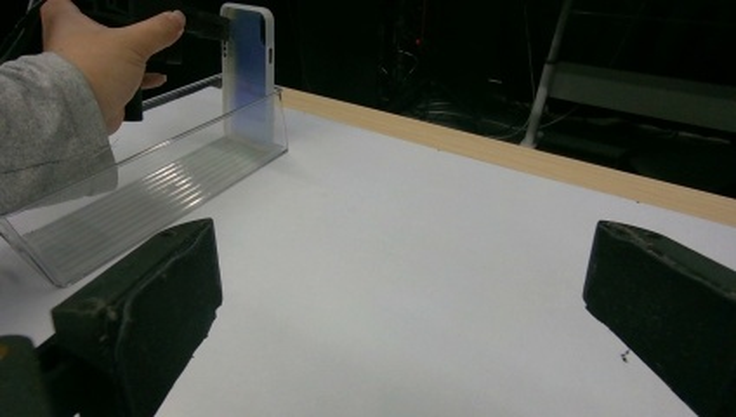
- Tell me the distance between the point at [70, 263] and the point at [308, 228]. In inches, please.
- roughly 7.1 in
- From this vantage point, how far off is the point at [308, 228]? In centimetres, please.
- roughly 32.8 cm
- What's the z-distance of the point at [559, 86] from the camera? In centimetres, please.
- roughly 146.5 cm
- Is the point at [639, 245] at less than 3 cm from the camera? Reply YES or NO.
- NO
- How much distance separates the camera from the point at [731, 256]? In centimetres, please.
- roughly 29.2 cm
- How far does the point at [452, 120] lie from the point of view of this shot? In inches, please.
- roughly 72.9 in
